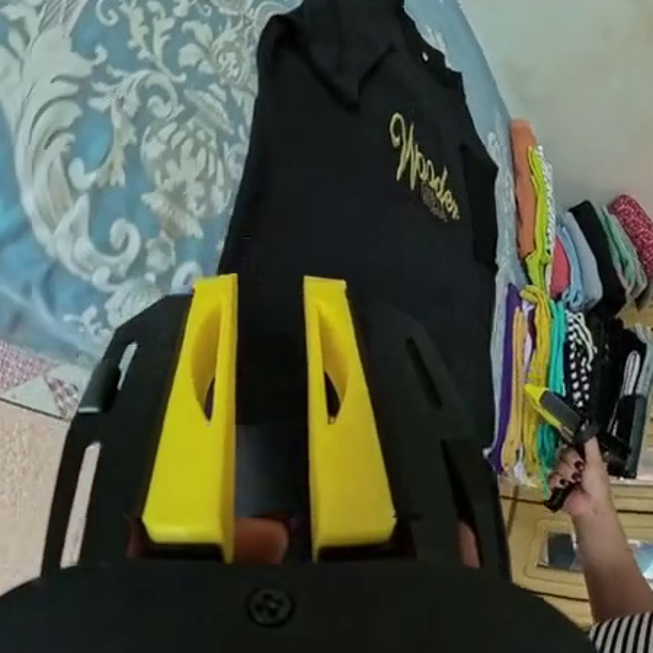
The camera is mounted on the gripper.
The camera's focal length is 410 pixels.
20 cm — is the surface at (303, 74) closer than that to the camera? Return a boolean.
false
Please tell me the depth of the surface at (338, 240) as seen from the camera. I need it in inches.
16.5 in
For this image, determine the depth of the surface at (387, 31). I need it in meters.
0.540 m
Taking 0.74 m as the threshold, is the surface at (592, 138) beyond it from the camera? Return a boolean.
true
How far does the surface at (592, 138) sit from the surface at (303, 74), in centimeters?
145.2 cm
